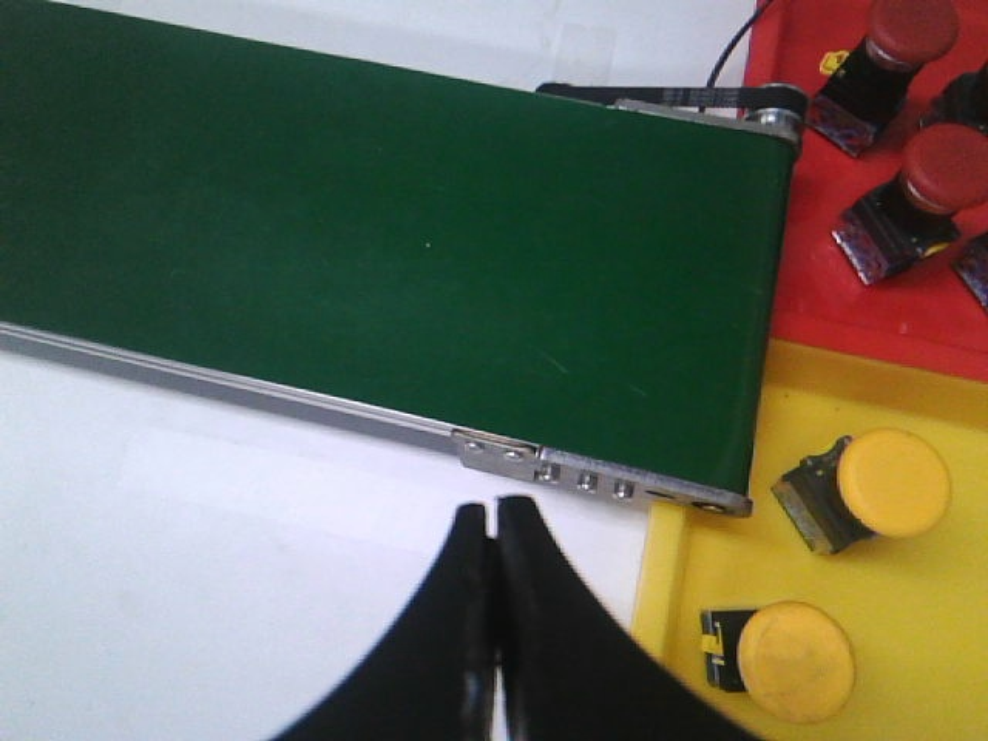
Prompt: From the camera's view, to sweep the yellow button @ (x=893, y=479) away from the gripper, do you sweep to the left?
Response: No

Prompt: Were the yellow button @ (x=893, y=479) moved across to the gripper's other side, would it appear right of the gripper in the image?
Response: No

